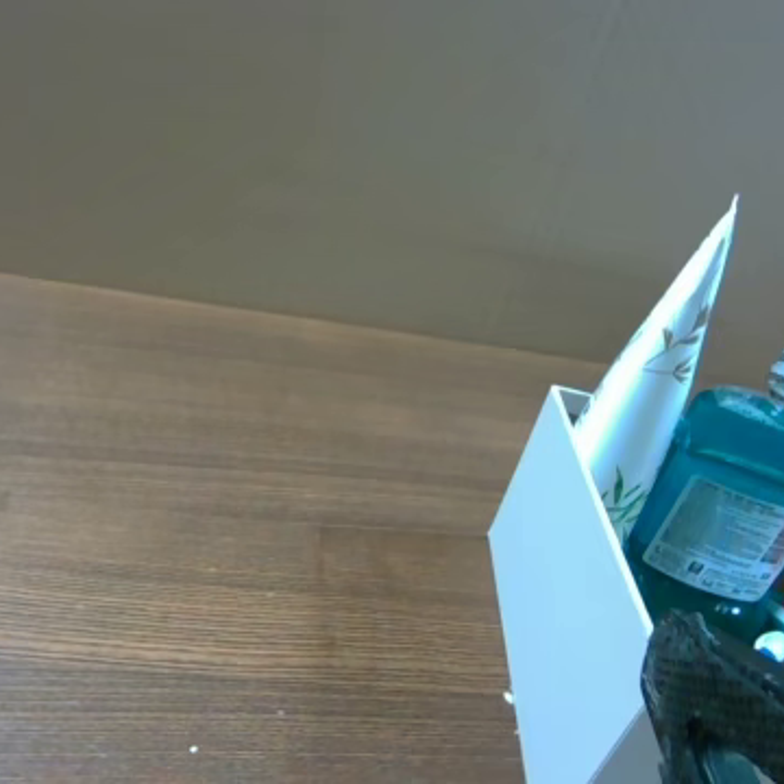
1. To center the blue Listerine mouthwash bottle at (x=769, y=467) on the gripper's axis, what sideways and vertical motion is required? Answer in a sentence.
The gripper should go 0.202 metres to the right and 0.092 metres down.
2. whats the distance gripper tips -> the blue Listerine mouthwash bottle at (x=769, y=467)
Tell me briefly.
0.294 metres away.
